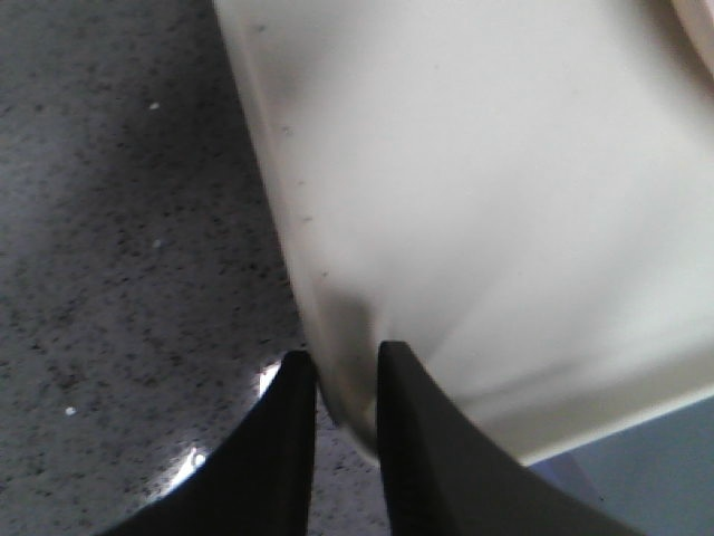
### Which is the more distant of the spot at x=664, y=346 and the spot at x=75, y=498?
spot at x=75, y=498

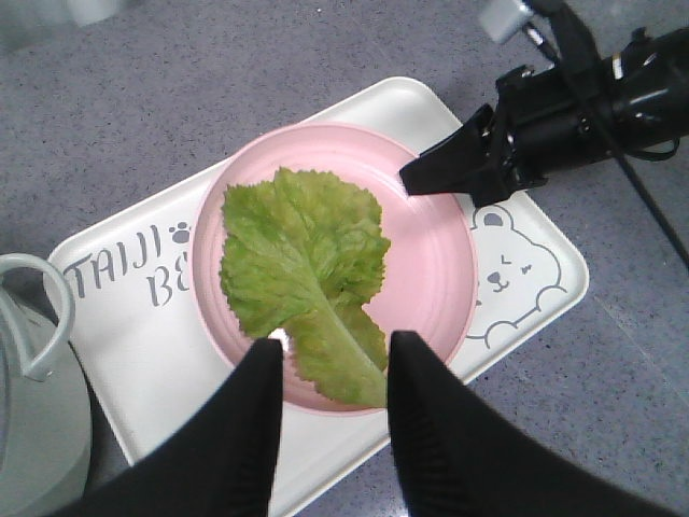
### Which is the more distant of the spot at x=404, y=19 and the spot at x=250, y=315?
spot at x=404, y=19

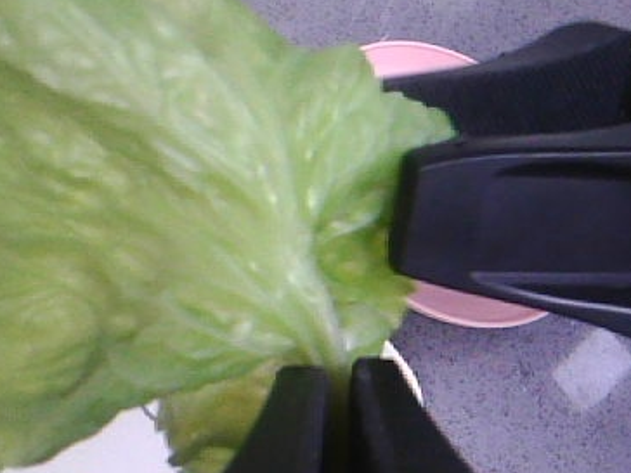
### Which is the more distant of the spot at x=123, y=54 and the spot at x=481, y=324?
spot at x=481, y=324

